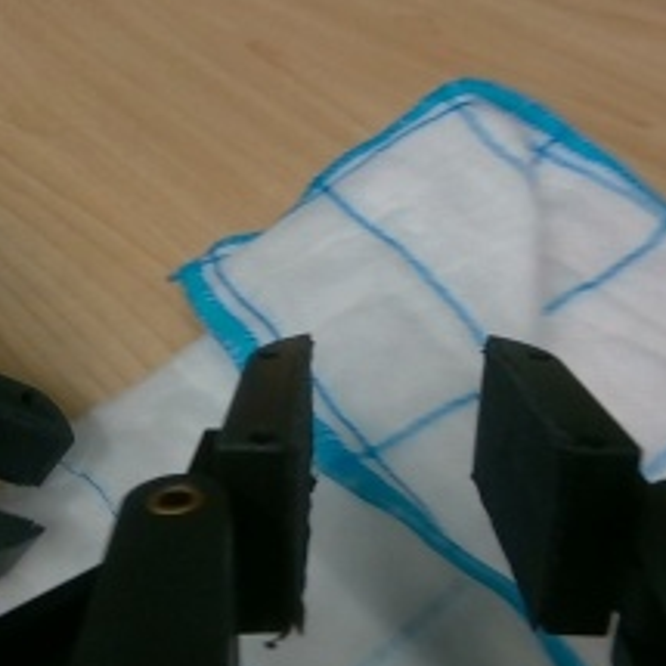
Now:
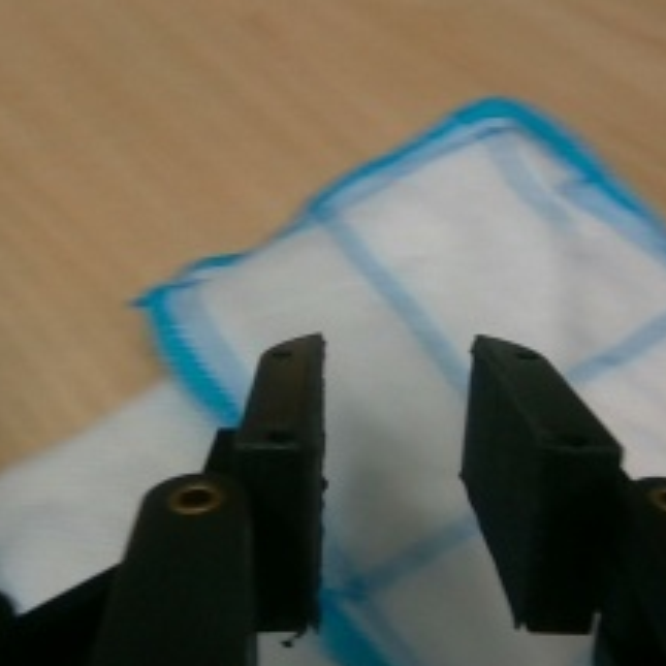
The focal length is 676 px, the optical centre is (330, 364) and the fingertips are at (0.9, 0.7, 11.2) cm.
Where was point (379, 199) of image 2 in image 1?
[369, 170]
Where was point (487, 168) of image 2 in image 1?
[463, 137]
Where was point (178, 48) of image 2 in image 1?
[192, 76]
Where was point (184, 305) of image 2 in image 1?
[213, 274]
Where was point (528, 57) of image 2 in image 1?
[496, 44]
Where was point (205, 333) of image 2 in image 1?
[232, 294]
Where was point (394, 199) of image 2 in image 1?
[383, 169]
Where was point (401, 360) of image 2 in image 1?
[399, 303]
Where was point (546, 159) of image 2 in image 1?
[514, 125]
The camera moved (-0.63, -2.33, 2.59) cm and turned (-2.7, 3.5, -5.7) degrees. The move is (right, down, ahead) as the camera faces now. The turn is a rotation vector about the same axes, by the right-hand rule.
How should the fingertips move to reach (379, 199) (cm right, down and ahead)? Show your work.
Match in image 1: (369, 170)
Lens distortion: small
Corrected for the turn = (369, 170) rotated by (2.7, -3.5, 5.7) degrees = (349, 138)
Parallax in y = 138 - 199 = -61 px
Pixels from centre = 138 - 364 = -226 px
Depth = (focal length × move down - pixels from centre × move ahead) / parallax = (676 × (-2.33) - (-226) × 2.59) / (-61) = (-1575.08 - (-585.34)) / (-61) = -989.74 / (-61) = 16.2 cm
Right of the camera = (x - centre x) × depth / focal length = (379 - 330) × 16.2 / 676 = 1.2 cm
Down from the camera = (y - centre y) × depth / focal length = (199 - 364) × 16.2 / 676 = -4.0 cm
From the fingertips = (right, down, depth) - fingertips = (1.2, -4.0, 16.2) - (0.9, 0.7, 11.2) = (0.3, -4.7, 5.0) cm
Between the fingers? no
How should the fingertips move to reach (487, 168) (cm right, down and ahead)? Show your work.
Match in image 1: (463, 137)
Lens distortion: small
Corrected for the turn = (463, 137) rotated by (2.7, -3.5, 5.7) degrees = (446, 116)
Parallax in y = 116 - 168 = -52 px
Pixels from centre = 116 - 364 = -248 px
Depth = (focal length × move down - pixels from centre × move ahead) / parallax = (676 × (-2.33) - (-248) × 2.59) / (-52) = (-1575.08 - (-642.32)) / (-52) = -932.76 / (-52) = 17.9 cm
Right of the camera = (x - centre x) × depth / focal length = (487 - 330) × 17.9 / 676 = 4.2 cm
Down from the camera = (y - centre y) × depth / focal length = (168 - 364) × 17.9 / 676 = -5.2 cm
From the fingertips = (right, down, depth) - fingertips = (4.2, -5.2, 17.9) - (0.9, 0.7, 11.2) = (3.3, -5.9, 6.7) cm
Between the fingers? no
